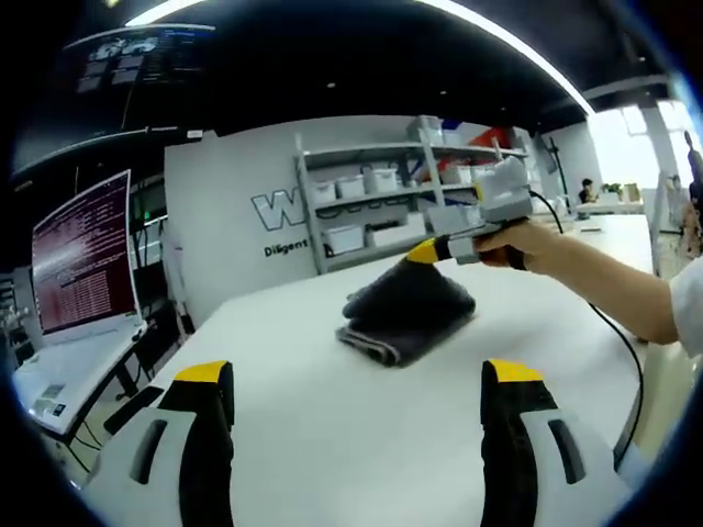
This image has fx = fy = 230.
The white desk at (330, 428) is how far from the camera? around 0.19 m
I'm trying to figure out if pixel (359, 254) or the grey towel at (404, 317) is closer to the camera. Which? the grey towel at (404, 317)
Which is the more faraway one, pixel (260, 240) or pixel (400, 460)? pixel (260, 240)
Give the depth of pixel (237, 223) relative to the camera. around 2.46 m
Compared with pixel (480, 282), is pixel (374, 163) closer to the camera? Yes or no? no
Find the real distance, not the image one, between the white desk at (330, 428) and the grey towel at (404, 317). around 0.21 m
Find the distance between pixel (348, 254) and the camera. around 2.44 m
